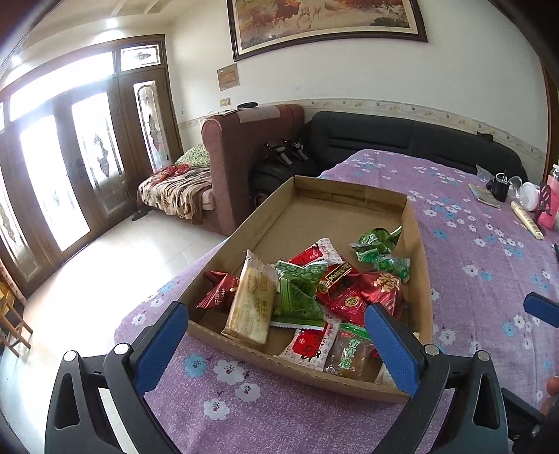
* **the surface at (115, 203) distance from lens:** 2238 mm
* **the surface at (268, 409) distance from lens:** 120 mm
* **the surface at (375, 148) distance from lens:** 1342 mm
* **the surface at (126, 159) distance from lens:** 2205 mm
* **the surface at (302, 264) distance from lens:** 210 mm
* **the surface at (385, 248) distance from lens:** 214 mm
* **measured depth of the surface at (266, 396):** 129 mm
* **distance from the surface at (115, 203) to the surface at (268, 409):** 3081 mm
